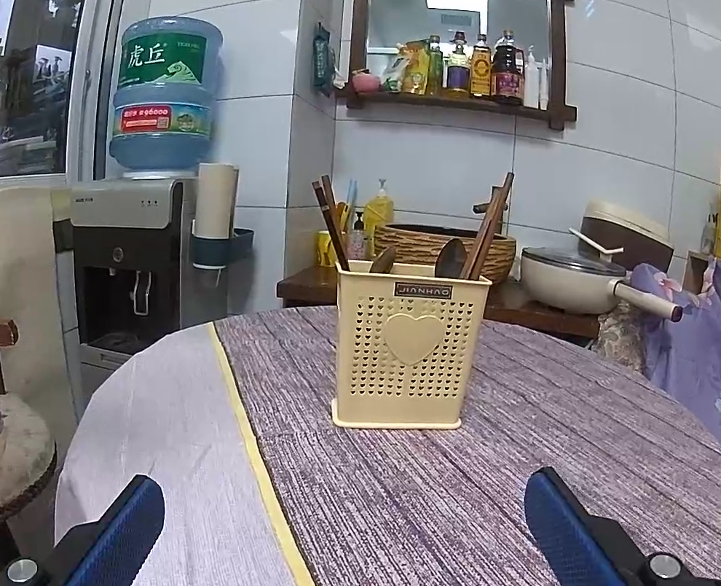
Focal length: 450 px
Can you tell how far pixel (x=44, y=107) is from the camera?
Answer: 0.859 meters
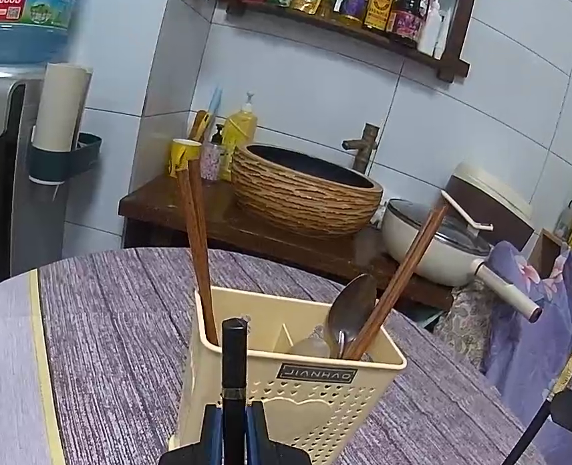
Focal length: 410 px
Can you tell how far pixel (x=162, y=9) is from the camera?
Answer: 0.778 meters
